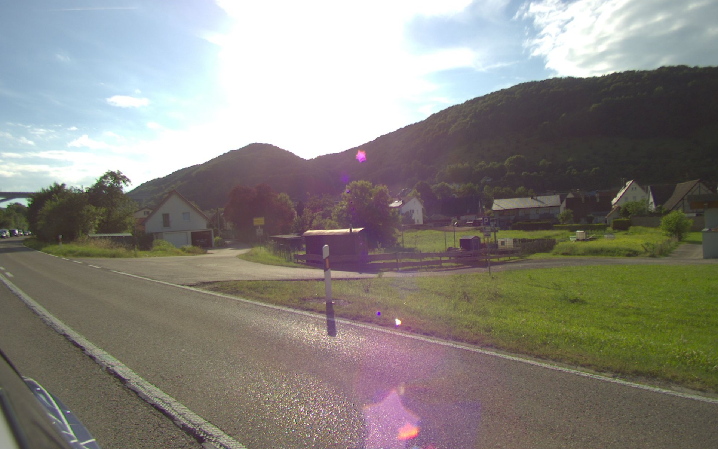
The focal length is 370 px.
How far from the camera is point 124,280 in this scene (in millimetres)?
10809

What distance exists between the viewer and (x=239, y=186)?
64167 mm

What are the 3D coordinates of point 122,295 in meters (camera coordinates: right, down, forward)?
(-5.07, 1.55, 8.21)

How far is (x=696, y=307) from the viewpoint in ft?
28.2

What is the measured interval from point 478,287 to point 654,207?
81248 millimetres

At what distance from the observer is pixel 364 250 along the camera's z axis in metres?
21.4

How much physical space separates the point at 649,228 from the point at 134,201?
246ft

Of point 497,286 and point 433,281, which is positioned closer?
point 497,286

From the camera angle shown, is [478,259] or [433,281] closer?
[433,281]

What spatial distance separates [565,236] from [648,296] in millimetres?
57983

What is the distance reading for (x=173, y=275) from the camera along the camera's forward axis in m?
11.9

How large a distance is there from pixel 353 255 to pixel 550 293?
426 inches

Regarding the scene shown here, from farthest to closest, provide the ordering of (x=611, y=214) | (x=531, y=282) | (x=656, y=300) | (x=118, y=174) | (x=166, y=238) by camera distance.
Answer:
(x=611, y=214) → (x=166, y=238) → (x=118, y=174) → (x=531, y=282) → (x=656, y=300)

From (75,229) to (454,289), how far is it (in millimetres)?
34635

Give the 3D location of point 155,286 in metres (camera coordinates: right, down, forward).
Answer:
(-5.05, 1.56, 9.53)

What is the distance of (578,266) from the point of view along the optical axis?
22.4 meters

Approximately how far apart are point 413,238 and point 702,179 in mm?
52838

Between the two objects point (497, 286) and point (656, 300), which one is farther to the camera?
point (497, 286)

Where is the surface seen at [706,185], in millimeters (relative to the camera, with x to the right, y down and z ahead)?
(63475, -6582, 66999)

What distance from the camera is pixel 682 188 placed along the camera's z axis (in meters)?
73.9

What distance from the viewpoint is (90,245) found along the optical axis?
2575cm

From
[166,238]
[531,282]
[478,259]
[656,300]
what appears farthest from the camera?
[166,238]

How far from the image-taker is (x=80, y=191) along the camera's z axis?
4067cm
